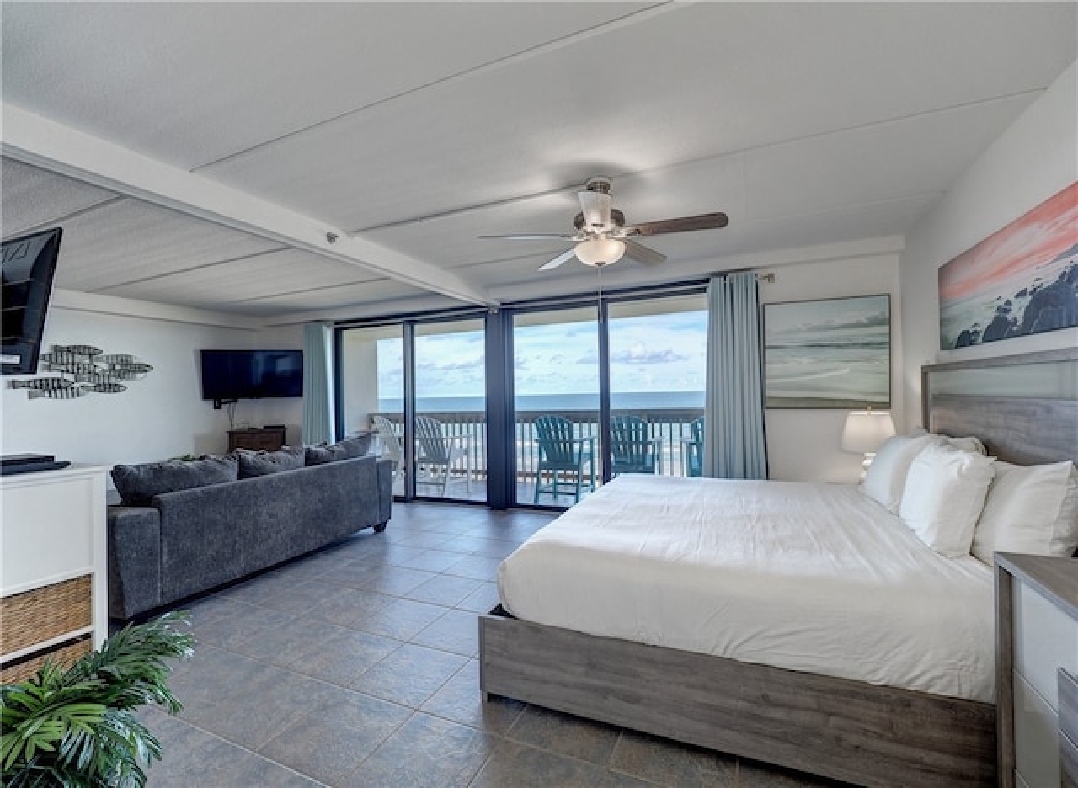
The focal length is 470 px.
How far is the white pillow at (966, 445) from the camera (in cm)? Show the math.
Edge pixels: (939, 435), (985, 447)
Real size ≈ 22.8 cm
Size in the image = √((985 - 939)² + (447 - 435)²) = 48 px
Distance from the camera = focal length × real size / size in the image = 470 × 22.8 / 48 = 223.2 cm
